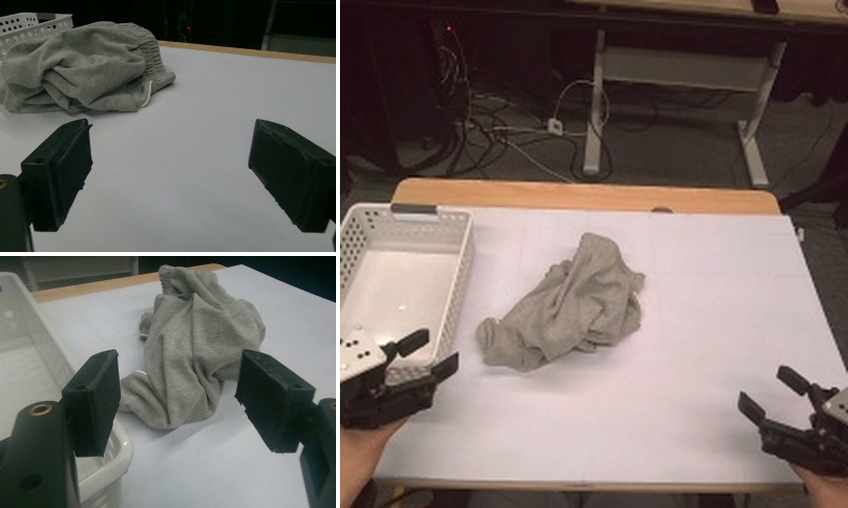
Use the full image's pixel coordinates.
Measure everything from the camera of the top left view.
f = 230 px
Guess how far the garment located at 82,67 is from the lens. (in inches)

11.1in, roughly.

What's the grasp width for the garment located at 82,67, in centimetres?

I'd estimate 11.8cm.

